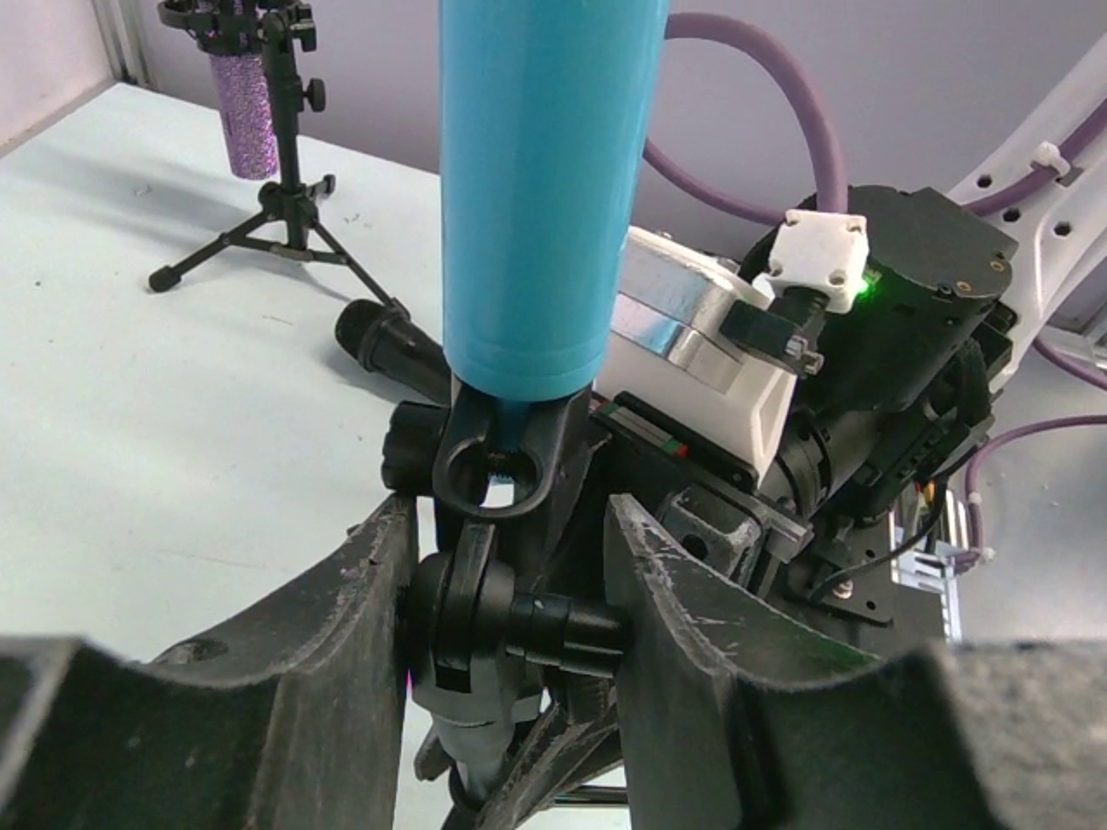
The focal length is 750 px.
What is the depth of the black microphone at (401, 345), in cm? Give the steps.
Real span: about 4.2 cm
Edges: (386, 376), (412, 323)
Span in pixels = sqrt((412 - 386)^2 + (376 - 323)^2) = 59 px
Distance = focal length * real span / span in pixels = 750 * 4.2 / 59 = 53.4 cm
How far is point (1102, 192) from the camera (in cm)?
27.3
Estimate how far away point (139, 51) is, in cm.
78.3
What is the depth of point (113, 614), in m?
0.410
